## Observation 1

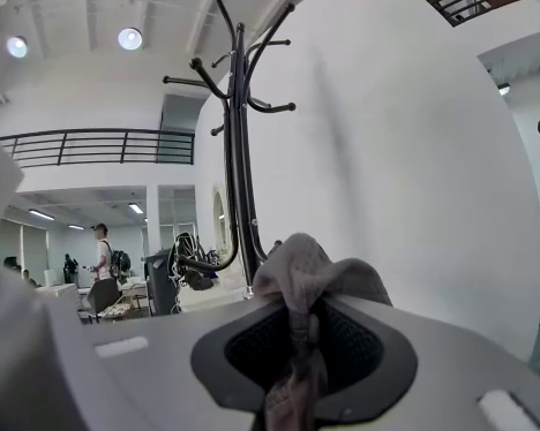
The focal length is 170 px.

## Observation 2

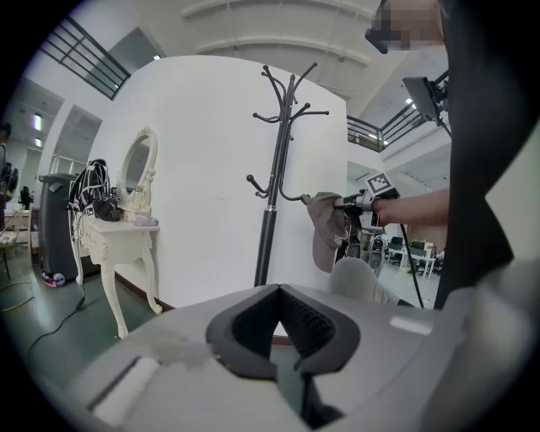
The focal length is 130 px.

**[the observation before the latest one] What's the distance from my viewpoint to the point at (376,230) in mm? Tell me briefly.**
It's roughly 379 mm from the lens.

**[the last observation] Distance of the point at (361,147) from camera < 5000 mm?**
yes

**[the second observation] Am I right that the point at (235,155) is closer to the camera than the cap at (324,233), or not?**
no

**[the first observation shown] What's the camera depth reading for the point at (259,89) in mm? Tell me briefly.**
About 918 mm.

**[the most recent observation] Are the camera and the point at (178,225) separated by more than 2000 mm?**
no

